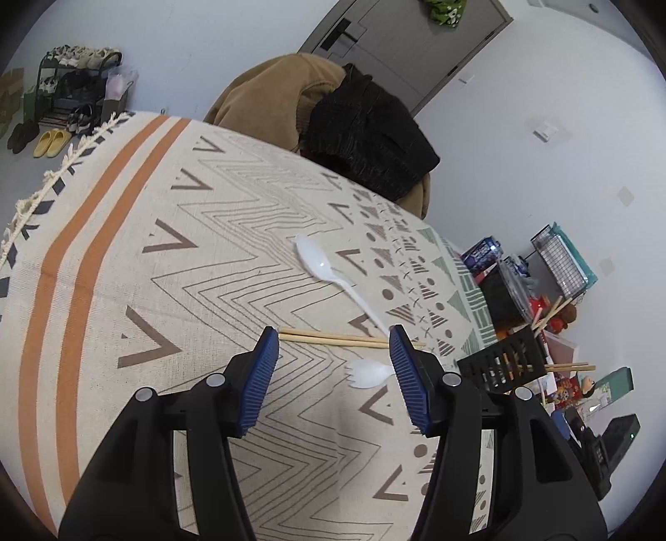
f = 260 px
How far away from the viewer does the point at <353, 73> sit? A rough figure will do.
Approx. 42 cm
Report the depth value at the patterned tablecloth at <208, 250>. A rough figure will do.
Approx. 19 cm
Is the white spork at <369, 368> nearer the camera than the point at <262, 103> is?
Yep
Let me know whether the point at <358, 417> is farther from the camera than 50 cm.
Nope
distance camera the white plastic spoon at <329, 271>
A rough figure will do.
Approx. 26 cm
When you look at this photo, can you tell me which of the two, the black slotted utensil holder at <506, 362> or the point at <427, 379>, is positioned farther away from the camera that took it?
The black slotted utensil holder at <506, 362>
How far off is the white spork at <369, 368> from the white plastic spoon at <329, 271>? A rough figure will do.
Approx. 10 cm
